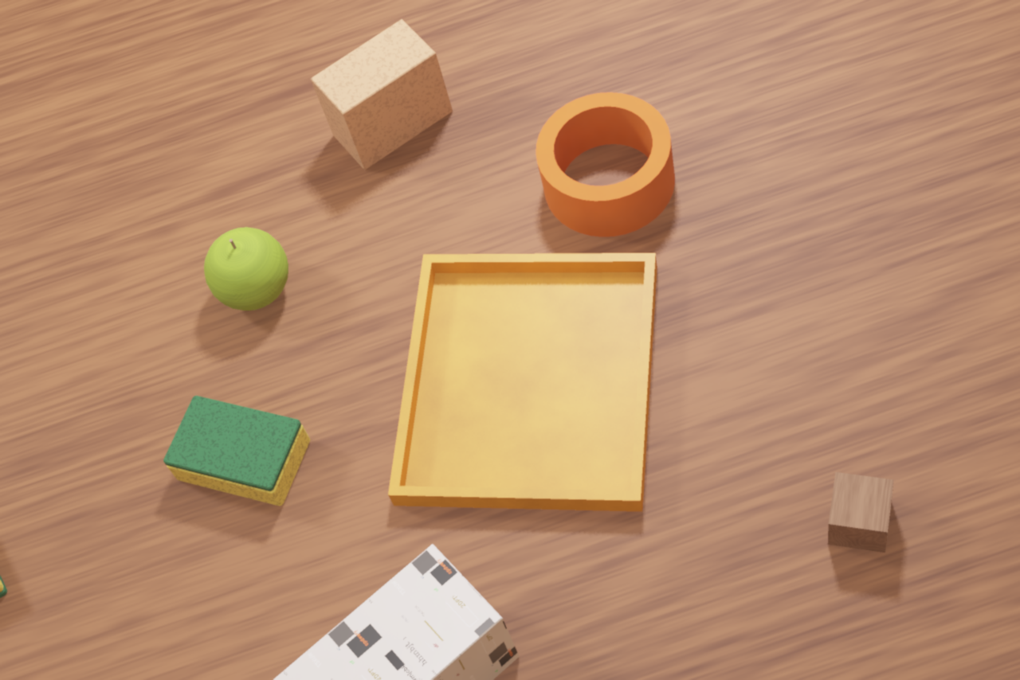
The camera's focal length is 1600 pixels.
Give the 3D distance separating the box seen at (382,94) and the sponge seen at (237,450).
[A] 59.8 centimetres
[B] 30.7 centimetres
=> [B] 30.7 centimetres
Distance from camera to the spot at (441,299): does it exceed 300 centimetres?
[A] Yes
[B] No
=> [B] No
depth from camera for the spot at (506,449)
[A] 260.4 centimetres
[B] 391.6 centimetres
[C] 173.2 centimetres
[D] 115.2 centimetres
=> [D] 115.2 centimetres
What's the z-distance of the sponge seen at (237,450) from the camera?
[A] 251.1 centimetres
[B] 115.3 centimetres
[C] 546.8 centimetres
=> [B] 115.3 centimetres
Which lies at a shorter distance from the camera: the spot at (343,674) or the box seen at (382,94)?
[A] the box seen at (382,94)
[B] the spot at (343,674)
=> [B] the spot at (343,674)
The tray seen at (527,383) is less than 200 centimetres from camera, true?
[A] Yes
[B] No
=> [A] Yes
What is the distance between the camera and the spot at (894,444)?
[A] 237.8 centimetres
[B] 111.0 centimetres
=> [B] 111.0 centimetres
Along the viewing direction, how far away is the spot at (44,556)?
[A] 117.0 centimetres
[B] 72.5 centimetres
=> [A] 117.0 centimetres
